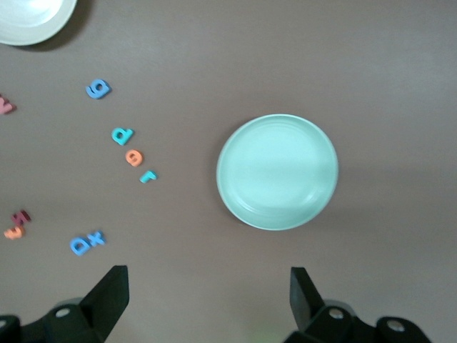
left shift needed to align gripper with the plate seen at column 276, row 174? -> No
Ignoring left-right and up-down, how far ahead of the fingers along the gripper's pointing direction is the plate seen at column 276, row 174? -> 0.317 metres
